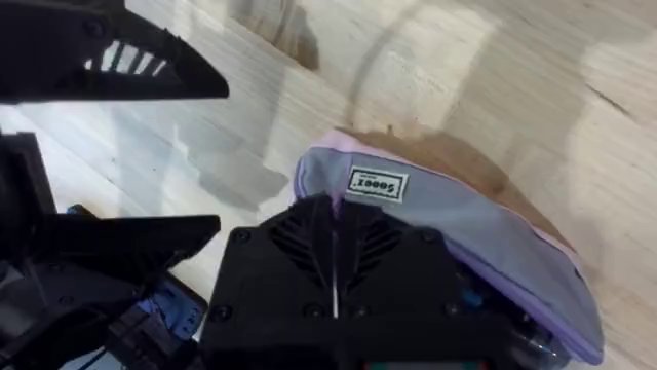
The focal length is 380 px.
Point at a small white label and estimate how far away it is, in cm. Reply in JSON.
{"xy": [380, 184], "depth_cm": 24.3}
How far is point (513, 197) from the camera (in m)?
0.268
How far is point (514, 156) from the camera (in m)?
0.258
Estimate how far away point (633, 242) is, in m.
0.251
